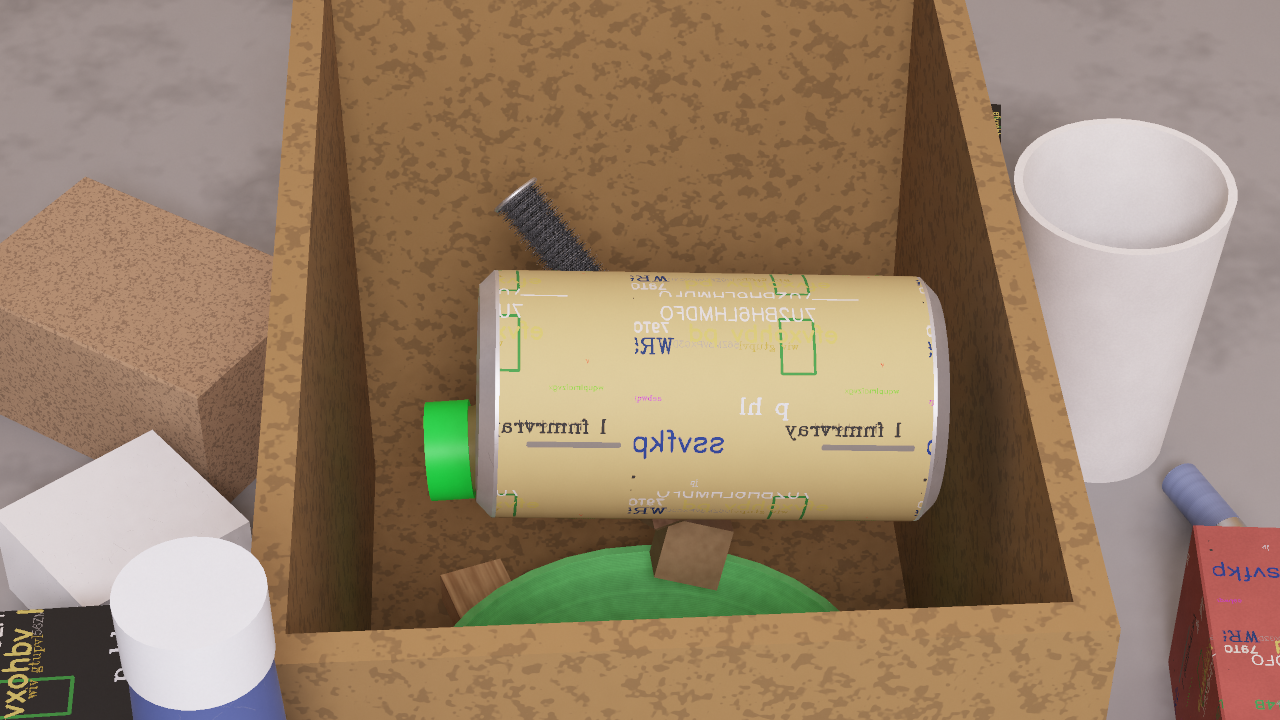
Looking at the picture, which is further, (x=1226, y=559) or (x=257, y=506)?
(x=1226, y=559)

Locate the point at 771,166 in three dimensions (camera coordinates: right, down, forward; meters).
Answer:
(0.043, -0.063, 0.902)

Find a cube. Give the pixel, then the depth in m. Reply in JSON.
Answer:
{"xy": [692, 552], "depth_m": 0.869}

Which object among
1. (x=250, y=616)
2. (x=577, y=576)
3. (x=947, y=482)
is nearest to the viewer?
(x=250, y=616)

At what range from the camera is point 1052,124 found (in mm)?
1139

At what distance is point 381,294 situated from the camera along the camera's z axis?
0.93m

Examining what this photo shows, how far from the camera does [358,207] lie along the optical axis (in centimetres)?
90.4

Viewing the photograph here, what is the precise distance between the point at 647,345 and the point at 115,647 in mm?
222

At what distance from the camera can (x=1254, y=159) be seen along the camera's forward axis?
1.12 meters

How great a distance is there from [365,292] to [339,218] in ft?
0.27

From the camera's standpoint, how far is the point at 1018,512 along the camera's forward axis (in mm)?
705

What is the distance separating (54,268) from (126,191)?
13.2 centimetres

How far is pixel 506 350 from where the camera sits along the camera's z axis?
70.3cm

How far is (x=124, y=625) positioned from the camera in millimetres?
520

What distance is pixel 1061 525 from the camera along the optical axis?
25.72 inches

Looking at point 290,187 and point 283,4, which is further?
point 283,4

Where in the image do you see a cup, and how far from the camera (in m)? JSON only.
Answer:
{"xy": [1122, 294], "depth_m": 0.909}

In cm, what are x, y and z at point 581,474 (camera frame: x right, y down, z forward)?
(-1.5, 3.0, 70.9)
